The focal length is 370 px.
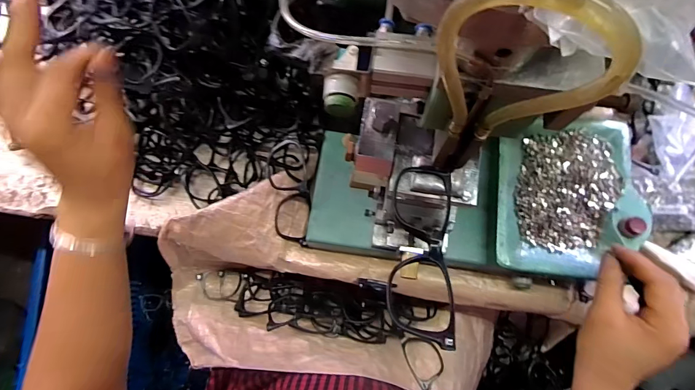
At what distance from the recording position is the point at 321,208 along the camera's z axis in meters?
0.450

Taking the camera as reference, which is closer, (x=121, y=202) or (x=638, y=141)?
(x=121, y=202)

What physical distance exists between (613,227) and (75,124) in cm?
51.0

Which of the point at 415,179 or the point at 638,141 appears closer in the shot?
the point at 415,179

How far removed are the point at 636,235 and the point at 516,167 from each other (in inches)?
5.51

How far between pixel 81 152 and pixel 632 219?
520 mm

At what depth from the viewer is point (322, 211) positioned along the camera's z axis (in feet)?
1.472

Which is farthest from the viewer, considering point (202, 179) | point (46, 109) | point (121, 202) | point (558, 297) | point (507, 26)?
point (202, 179)

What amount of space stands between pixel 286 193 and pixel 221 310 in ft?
0.766

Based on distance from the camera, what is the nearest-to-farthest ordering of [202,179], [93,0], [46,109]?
[46,109] < [93,0] < [202,179]

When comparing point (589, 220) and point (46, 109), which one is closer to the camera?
point (46, 109)

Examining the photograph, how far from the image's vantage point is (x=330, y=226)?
44.0 cm

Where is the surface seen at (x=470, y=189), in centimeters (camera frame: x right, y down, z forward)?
(10.3, -0.4, 31.0)

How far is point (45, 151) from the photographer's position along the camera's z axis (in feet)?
0.849

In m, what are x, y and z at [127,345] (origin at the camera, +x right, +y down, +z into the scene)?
(-0.220, 0.151, 0.371)

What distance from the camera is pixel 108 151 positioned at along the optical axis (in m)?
0.281

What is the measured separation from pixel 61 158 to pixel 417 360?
47.6 cm

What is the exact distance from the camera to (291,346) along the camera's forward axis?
519 mm

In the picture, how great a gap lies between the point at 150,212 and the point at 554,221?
498 millimetres

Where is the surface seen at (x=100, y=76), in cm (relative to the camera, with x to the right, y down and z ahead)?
(-17.8, -8.6, 26.7)

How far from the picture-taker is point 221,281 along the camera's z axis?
57.4 cm

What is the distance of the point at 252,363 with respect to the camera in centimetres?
49.8

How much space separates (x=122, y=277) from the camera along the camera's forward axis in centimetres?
34.8
